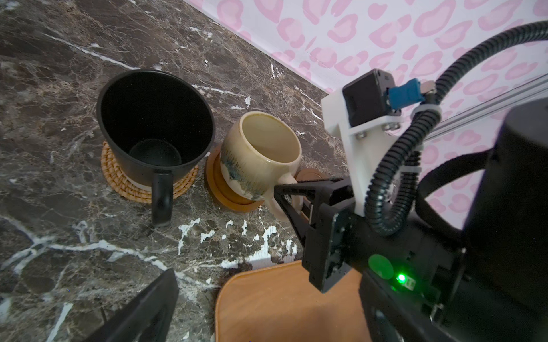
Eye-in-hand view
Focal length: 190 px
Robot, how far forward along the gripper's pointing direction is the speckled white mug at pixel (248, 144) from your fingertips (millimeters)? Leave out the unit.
135
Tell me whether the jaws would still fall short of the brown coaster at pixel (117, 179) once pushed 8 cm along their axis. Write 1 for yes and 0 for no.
1
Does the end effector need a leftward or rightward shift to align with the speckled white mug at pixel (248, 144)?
left
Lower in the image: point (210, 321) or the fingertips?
point (210, 321)
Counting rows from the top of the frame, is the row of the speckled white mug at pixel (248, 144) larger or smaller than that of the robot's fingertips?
smaller
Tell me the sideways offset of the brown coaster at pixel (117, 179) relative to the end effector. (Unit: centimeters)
left: 16.6
